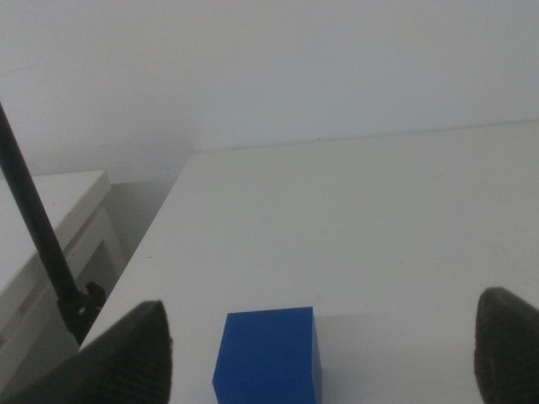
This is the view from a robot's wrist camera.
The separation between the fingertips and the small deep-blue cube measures fifteen centimetres.
